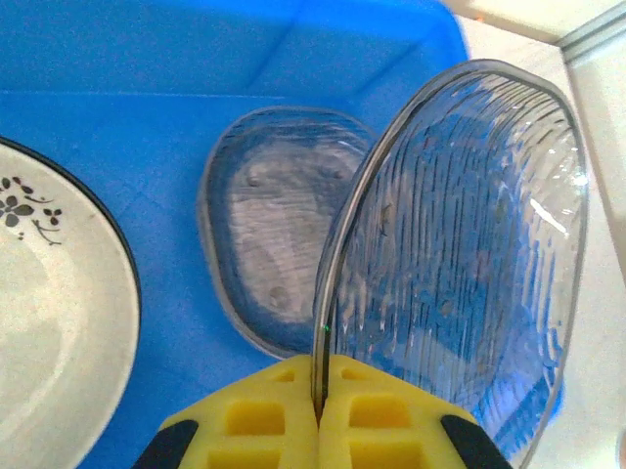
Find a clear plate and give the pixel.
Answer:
(469,244)

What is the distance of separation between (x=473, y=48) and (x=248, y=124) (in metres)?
0.321

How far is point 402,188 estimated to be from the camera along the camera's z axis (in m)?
0.128

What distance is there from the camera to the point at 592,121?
543 mm

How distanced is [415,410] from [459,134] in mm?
100

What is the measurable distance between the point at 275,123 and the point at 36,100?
0.395 ft

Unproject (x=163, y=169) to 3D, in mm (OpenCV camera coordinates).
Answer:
(-83, -36, 213)

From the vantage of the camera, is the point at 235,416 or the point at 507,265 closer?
the point at 235,416

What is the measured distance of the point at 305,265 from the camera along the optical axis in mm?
237

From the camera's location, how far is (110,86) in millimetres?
199

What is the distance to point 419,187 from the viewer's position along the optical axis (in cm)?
13.3

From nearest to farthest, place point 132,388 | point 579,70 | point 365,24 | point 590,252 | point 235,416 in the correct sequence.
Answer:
1. point 235,416
2. point 132,388
3. point 365,24
4. point 590,252
5. point 579,70

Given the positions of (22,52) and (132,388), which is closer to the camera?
(22,52)

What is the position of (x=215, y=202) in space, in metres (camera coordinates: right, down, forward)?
(-0.051, -0.016, 0.201)

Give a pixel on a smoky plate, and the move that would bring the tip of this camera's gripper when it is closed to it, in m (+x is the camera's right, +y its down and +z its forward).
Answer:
(264, 225), offset (-0.030, -0.040, 0.133)

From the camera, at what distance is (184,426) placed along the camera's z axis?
0.202ft

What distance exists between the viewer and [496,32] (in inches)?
17.53

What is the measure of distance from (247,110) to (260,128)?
0.104 feet

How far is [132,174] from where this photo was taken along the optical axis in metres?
0.204
